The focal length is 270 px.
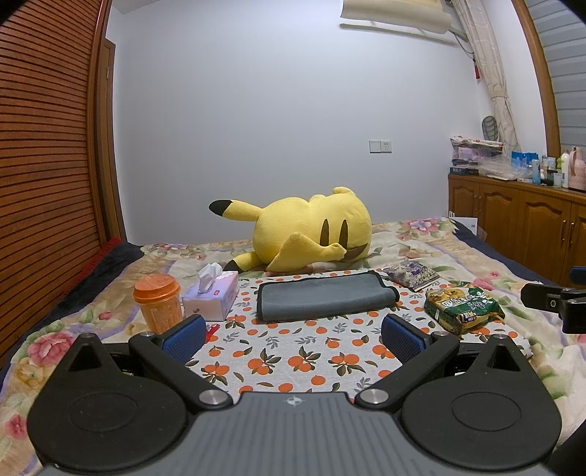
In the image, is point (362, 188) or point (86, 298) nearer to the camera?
point (86, 298)

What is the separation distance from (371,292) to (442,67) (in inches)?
83.33

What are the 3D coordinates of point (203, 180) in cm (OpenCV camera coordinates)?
(-64.1, -50.9, 176.3)

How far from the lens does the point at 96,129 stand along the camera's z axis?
29.12 inches

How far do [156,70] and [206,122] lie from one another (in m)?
0.64

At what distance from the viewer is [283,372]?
379mm

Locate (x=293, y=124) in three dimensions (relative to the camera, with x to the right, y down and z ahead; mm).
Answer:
(-19, -871, 1694)

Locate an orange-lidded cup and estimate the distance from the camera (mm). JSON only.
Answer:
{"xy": [158, 304], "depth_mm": 374}

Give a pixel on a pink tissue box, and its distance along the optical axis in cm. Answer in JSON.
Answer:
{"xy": [212, 298], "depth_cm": 51.9}

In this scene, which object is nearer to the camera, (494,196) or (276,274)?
(276,274)

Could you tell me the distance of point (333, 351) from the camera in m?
0.42

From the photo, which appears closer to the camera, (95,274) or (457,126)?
(95,274)

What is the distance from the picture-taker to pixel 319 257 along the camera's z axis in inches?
30.38

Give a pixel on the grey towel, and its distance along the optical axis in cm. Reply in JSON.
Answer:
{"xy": [324, 297], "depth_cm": 57.0}

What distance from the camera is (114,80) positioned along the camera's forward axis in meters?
1.44

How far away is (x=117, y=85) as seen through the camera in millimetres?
1462

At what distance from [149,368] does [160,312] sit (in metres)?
0.35

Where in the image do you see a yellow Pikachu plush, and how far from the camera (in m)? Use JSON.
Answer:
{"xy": [311, 230], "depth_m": 0.813}

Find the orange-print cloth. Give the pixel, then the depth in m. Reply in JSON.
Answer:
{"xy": [293, 351], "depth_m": 0.430}

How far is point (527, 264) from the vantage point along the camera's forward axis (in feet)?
3.60

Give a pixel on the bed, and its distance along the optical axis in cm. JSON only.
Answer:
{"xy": [487, 256], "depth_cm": 79.6}

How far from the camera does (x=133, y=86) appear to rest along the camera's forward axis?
1488 mm

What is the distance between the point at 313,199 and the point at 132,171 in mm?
1566
